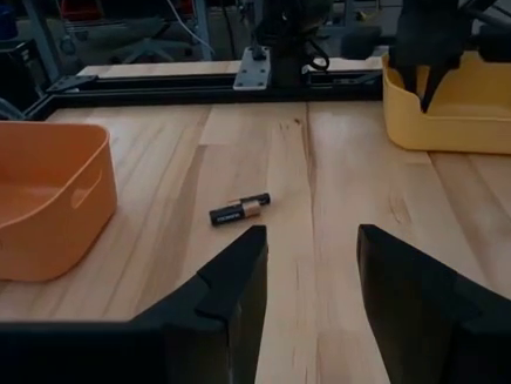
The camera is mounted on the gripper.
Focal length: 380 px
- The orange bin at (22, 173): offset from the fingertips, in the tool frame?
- 28.0 centimeters to the left, 7.9 centimeters down, 28.2 centimeters forward
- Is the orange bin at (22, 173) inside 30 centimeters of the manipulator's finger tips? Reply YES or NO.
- NO
